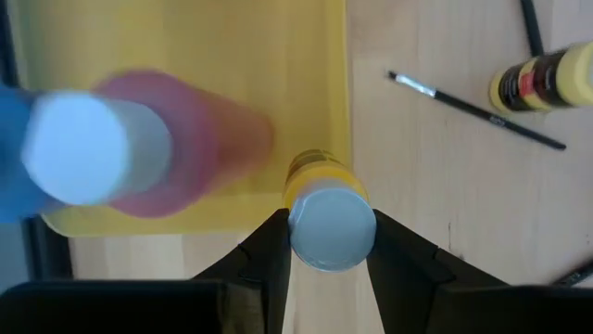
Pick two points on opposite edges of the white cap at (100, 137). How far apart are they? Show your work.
Actual span ≈ 2.6 cm
Edges: (86, 204), (109, 98)
Span in pixels = √((109 - 86)² + (204 - 98)²) = 108 px
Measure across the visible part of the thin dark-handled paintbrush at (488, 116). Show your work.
Actual span ≈ 14.0 cm
Edges: (388, 73), (563, 149)
Span in pixels = √((563 - 388)² + (149 - 73)²) = 191 px
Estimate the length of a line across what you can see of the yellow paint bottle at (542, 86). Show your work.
Actual span ≈ 3.0 cm
Edges: (539, 57), (545, 109)
Span in pixels = √((545 - 539)² + (109 - 57)²) = 52 px
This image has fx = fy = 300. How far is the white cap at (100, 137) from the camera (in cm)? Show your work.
Distance from the camera = focal length × actual span / span in pixels = 300 × 2.6 / 108 = 7.2 cm
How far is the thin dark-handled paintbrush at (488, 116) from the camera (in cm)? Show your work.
Distance from the camera = focal length × actual span / span in pixels = 300 × 14.0 / 191 = 22.0 cm
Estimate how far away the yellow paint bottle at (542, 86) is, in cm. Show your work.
Distance from the camera = focal length × actual span / span in pixels = 300 × 3.0 / 52 = 17.3 cm
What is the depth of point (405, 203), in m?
0.232
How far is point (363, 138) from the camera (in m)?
0.228
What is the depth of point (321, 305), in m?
0.246
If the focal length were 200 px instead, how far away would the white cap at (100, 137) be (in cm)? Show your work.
Distance from the camera = focal length × actual span / span in pixels = 200 × 2.6 / 108 = 4.8 cm
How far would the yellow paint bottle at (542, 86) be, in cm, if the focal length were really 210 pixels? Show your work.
Distance from the camera = focal length × actual span / span in pixels = 210 × 3.0 / 52 = 12.1 cm
